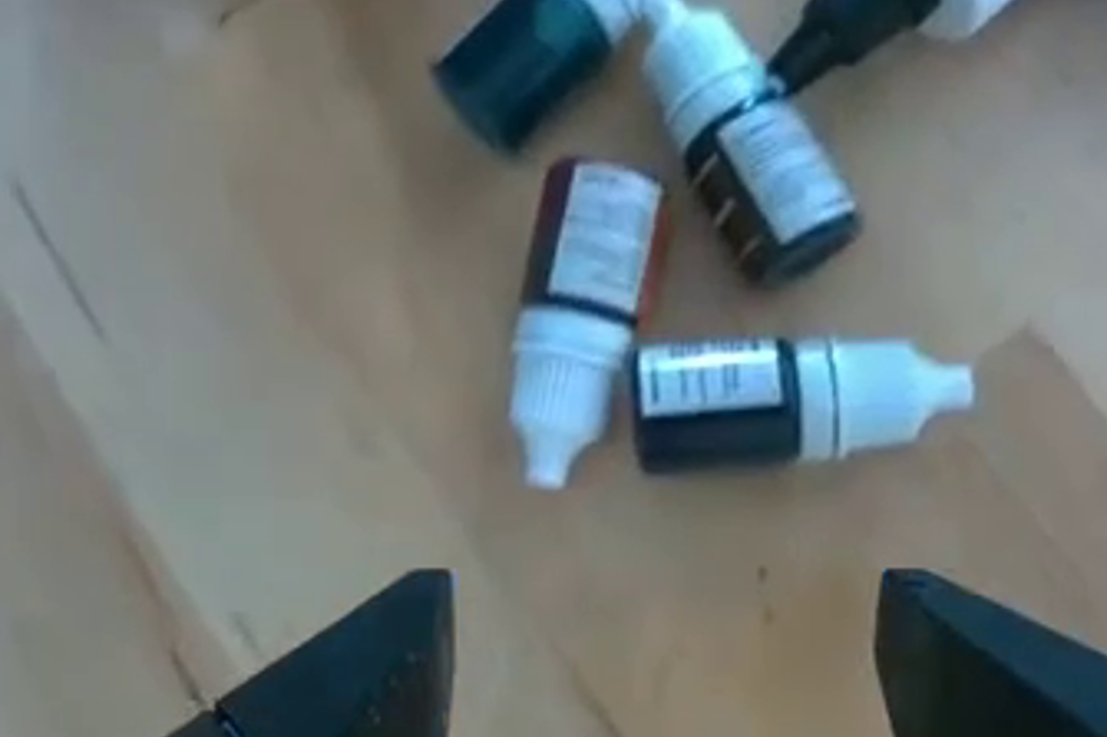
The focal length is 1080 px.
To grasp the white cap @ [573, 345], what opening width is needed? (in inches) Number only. 0.5
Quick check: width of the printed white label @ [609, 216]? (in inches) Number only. 0.5
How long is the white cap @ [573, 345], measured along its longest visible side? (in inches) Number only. 1.0
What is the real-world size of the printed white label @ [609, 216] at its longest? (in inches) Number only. 0.8
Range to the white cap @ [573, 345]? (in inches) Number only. 6.1
